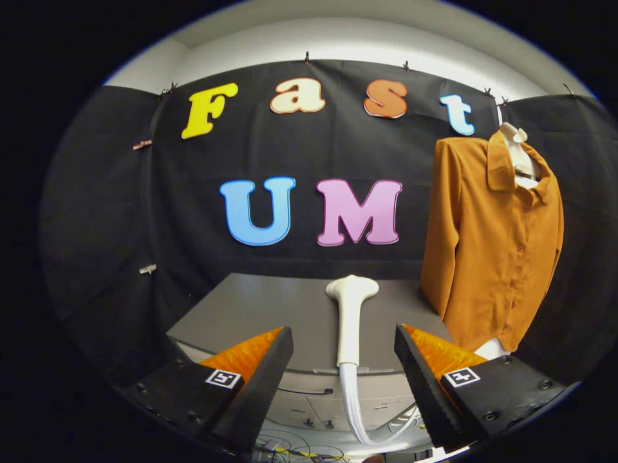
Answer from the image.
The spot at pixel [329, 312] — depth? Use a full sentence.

In this image, the depth of the spot at pixel [329, 312] is roughly 0.400 m.

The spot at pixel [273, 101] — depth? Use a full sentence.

In this image, the depth of the spot at pixel [273, 101] is roughly 0.760 m.

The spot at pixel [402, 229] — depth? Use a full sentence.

In this image, the depth of the spot at pixel [402, 229] is roughly 0.866 m.

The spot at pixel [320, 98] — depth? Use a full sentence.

In this image, the depth of the spot at pixel [320, 98] is roughly 0.762 m.

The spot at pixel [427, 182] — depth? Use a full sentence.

In this image, the depth of the spot at pixel [427, 182] is roughly 0.820 m.

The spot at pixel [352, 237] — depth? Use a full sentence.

In this image, the depth of the spot at pixel [352, 237] is roughly 0.884 m.

